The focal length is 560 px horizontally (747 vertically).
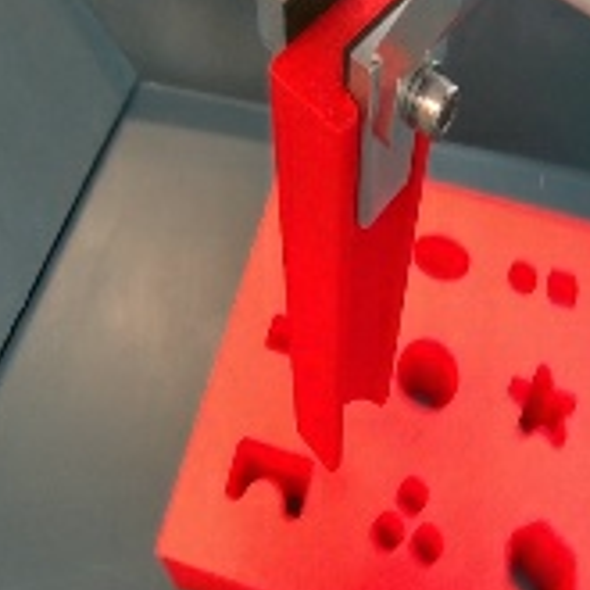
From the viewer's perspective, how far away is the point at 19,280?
0.405m

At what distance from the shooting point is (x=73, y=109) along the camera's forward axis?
0.462m

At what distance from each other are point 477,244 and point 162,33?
1.006 ft

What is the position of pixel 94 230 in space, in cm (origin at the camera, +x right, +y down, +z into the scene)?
(-15.6, -3.8, 44.0)

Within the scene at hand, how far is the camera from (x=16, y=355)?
391mm

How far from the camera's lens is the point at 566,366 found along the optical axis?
323 millimetres

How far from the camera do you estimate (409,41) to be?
11.2 cm

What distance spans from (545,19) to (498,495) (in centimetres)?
27.7

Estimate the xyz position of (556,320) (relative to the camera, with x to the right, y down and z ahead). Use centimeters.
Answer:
(16.0, 1.1, 33.7)

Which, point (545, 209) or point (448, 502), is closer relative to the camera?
point (448, 502)

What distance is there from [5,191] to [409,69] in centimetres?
37.9

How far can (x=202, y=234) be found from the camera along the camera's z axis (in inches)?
17.22

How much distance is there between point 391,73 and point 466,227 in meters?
0.271

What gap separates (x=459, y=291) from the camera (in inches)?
13.71

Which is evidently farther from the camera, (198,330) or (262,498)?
(198,330)

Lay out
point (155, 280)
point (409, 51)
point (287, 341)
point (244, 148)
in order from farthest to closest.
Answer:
point (244, 148) > point (155, 280) > point (287, 341) > point (409, 51)

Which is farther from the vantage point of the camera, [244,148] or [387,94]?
[244,148]

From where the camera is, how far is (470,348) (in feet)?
1.083

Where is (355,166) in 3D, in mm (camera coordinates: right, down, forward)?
(14, -23, 131)

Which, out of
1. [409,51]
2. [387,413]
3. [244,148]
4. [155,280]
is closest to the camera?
[409,51]

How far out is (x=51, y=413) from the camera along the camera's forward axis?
1.219 ft

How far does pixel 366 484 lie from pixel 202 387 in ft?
0.435
